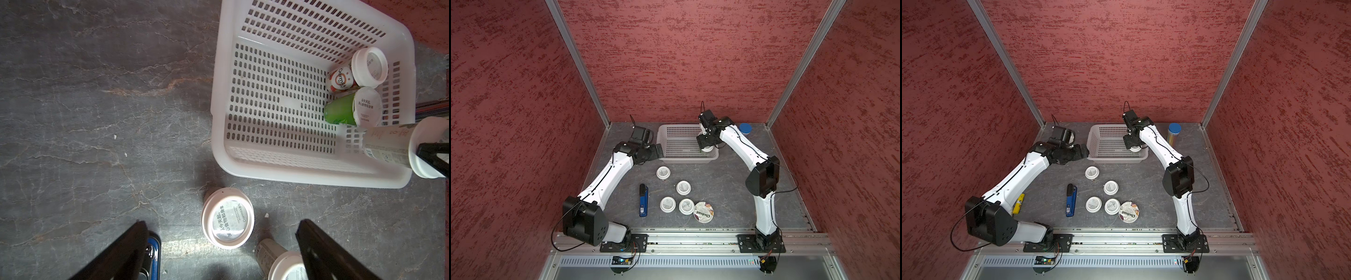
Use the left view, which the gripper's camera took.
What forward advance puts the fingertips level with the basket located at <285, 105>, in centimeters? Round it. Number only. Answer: 25
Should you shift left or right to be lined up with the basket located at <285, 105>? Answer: right
